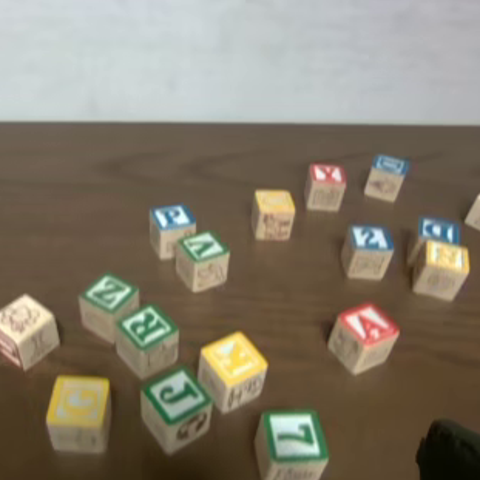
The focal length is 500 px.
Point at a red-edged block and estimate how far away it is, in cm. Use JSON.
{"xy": [365, 334], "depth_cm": 31.5}
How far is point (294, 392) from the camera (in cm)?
31.7
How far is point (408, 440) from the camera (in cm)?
29.5
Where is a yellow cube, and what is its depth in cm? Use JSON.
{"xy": [230, 363], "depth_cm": 29.5}
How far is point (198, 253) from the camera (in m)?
0.365
